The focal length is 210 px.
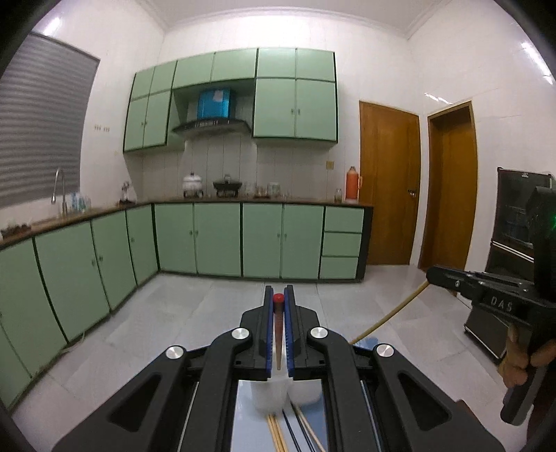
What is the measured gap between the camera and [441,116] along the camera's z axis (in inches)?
66.64

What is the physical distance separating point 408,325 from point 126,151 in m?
3.218

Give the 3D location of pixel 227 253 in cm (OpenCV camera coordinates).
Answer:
(-47.9, 16.5, 196.2)

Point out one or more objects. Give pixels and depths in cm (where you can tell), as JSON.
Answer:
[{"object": "white two-part holder", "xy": [271, 395], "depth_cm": 30.3}, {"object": "dark appliance", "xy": [514, 250]}, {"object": "red-tipped chopstick", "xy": [278, 320]}]

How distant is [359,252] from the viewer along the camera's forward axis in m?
1.912

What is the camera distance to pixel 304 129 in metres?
1.754

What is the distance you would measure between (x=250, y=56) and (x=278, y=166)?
4.230 feet

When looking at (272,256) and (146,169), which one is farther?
(146,169)

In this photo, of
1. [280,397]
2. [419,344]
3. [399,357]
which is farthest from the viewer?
[419,344]

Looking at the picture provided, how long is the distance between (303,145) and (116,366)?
2.456 metres

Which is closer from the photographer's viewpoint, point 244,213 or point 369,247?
point 244,213

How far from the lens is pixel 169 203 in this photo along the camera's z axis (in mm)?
1859

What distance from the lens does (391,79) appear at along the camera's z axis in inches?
75.38

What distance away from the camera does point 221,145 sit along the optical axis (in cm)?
222.3

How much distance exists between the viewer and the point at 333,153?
2216mm

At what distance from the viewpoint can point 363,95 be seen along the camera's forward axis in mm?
2013

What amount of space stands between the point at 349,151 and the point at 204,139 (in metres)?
1.687

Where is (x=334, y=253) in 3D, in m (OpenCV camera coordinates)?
(0.521, 0.159, 1.923)
